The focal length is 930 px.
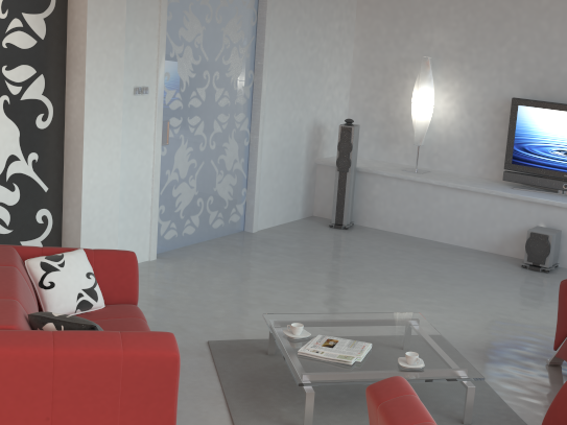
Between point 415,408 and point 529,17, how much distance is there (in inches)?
258

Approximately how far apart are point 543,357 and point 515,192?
3006 mm

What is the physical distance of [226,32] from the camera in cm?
877

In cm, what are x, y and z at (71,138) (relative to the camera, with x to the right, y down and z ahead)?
(-160, -56, 720)

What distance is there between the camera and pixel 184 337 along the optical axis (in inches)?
255

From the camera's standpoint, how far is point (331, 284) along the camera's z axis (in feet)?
26.0

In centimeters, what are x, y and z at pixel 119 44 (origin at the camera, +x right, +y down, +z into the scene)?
(-125, -130, 725)

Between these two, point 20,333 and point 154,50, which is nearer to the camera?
point 20,333

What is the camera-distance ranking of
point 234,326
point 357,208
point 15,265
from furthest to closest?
1. point 357,208
2. point 234,326
3. point 15,265

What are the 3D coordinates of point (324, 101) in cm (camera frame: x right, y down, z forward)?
(45, -123, 1027)

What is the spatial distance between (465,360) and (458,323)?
5.28ft

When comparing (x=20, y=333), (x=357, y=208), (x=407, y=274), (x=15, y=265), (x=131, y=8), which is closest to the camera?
(x=20, y=333)

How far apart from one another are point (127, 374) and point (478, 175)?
6.28 metres

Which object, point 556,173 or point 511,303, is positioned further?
point 556,173

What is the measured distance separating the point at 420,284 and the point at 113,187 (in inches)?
108

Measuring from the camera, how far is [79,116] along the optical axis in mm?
7116

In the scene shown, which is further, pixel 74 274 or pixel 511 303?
pixel 511 303

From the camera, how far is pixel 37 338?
4362mm

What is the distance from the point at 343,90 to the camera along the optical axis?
10.6 metres

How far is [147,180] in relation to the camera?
810 centimetres

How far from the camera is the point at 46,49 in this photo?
694cm

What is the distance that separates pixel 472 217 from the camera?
370 inches

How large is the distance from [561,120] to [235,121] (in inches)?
128
